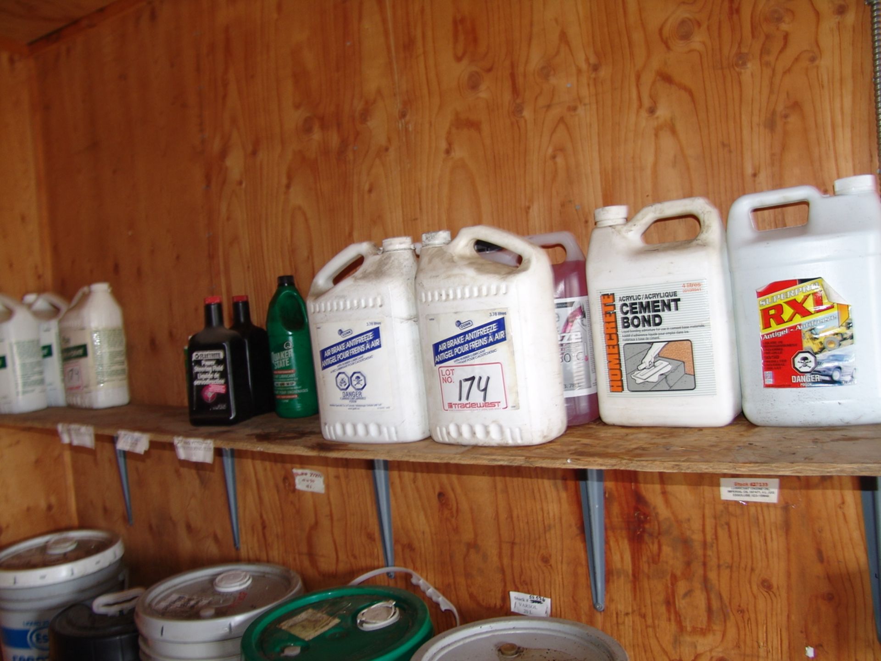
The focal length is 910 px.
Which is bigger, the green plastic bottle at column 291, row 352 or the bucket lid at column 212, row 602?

the bucket lid

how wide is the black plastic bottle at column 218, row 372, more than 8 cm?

yes

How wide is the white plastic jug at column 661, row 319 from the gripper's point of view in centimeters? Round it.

18 cm

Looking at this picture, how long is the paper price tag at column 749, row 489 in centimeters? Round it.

9 cm

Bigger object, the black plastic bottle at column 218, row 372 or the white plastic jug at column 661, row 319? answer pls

the white plastic jug

